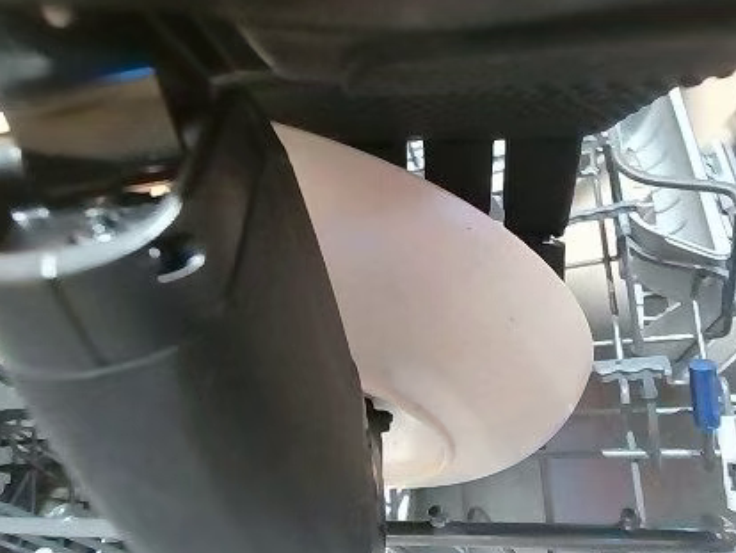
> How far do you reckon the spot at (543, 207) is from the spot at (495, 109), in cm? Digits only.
6.4
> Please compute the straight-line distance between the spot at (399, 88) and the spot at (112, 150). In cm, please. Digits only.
3.5
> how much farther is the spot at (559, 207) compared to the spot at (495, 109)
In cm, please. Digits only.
5.8
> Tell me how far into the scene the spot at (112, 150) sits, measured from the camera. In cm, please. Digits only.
5.4
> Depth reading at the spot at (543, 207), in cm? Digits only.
14.1
